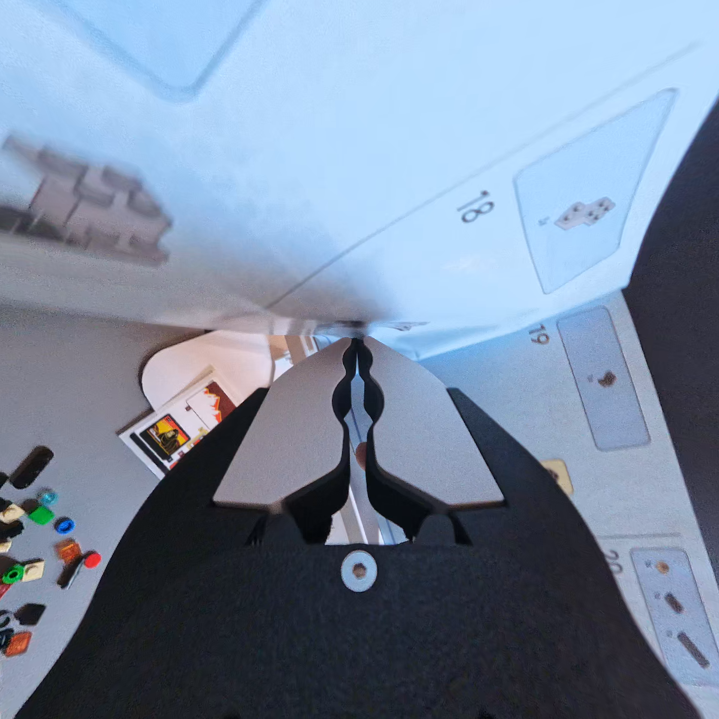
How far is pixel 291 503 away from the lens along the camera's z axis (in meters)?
0.06

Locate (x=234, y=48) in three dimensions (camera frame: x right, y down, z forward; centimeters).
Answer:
(-1.4, -3.6, 3.5)

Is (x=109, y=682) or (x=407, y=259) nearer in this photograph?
(x=109, y=682)

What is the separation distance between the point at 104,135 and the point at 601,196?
9.4cm

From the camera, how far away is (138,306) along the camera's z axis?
83 mm

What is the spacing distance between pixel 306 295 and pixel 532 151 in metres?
0.06

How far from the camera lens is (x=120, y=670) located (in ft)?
0.13

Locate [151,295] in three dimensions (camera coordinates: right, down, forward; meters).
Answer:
(-0.053, -0.016, 0.076)

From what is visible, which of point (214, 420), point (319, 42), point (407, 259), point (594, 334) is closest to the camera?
point (319, 42)

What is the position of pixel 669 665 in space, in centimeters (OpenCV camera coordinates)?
(12.9, 12.7, 12.5)

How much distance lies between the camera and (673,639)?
0.406ft

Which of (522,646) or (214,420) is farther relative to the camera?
(214,420)

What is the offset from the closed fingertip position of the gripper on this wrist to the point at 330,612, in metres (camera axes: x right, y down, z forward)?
(-0.004, 0.046, -0.099)

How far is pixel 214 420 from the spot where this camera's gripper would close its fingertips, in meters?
0.18

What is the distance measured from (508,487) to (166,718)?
0.07 m

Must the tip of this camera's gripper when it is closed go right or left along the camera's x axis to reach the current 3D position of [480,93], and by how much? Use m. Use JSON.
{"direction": "right", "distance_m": 0.018}

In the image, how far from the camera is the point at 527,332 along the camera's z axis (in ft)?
0.41

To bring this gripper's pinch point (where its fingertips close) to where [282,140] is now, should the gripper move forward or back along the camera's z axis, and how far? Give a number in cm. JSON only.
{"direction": "back", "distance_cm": 9.9}

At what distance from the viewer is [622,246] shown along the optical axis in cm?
8.9

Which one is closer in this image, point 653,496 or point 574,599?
point 574,599

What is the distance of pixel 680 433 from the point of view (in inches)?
4.46

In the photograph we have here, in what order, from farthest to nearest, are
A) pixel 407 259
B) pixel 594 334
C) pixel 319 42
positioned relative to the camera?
pixel 594 334
pixel 407 259
pixel 319 42

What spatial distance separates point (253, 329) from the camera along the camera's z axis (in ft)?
0.36

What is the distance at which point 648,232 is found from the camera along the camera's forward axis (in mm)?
109

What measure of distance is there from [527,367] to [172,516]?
13.1 cm

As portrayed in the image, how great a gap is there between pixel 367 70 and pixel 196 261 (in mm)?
48
